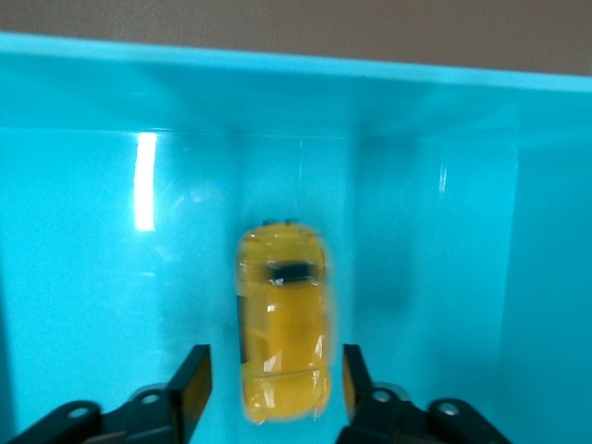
Determine whether point column 332, row 94 is located at a distance greater than 2 inches from the camera. True or false? True
closest to cam between point column 465, row 261 and the car @ column 282, row 318? car @ column 282, row 318
Camera-to-point column 18, row 330 range? Give it in inches. 7.1
